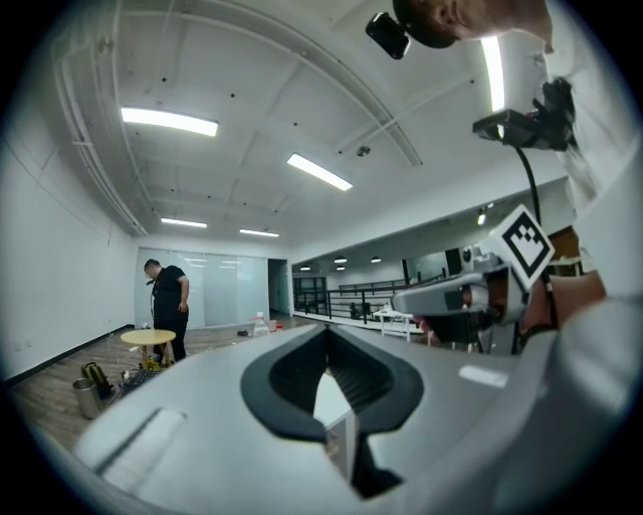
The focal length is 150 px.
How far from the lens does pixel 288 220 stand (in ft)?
17.895

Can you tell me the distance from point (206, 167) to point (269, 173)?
4.651ft

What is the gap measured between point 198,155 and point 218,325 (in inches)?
180.03

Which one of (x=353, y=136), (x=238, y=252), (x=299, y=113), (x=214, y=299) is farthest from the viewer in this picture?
(x=238, y=252)

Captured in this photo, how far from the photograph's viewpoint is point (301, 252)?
5.375 m

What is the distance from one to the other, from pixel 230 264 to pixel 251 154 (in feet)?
11.627

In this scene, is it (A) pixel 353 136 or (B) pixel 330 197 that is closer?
(A) pixel 353 136

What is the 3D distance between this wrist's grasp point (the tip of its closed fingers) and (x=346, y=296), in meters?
4.974

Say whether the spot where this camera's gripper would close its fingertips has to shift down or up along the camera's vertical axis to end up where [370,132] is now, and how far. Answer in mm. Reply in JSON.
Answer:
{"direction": "up", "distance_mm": 2113}

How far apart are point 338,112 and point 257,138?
1432 mm

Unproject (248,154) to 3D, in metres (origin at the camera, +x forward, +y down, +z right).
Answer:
(2.503, -1.924, -1.417)

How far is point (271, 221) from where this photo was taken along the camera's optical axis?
208.40 inches

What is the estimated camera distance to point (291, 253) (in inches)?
230.40

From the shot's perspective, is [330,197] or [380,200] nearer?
[380,200]

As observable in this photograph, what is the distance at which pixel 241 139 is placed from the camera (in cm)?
212.2

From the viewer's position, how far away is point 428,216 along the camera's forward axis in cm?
247.9

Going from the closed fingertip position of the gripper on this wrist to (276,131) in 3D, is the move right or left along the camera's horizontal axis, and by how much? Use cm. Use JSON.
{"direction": "left", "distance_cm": 74.4}

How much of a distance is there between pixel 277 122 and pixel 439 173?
10.006 ft

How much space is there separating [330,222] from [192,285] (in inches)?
180.77

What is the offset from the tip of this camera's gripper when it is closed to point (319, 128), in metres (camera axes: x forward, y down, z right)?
(1.996, -2.122, -0.023)

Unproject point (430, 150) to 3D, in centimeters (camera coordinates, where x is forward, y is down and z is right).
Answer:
(222.7, -198.4, 212.7)

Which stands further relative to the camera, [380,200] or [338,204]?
[338,204]

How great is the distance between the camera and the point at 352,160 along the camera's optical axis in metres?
2.790

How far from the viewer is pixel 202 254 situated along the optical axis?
13.427 feet

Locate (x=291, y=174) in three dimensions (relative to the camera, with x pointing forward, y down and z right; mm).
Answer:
(3255, -1809, -674)

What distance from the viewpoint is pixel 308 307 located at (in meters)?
5.370

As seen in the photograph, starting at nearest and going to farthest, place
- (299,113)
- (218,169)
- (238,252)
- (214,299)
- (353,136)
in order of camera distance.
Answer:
(299,113) → (353,136) → (218,169) → (214,299) → (238,252)
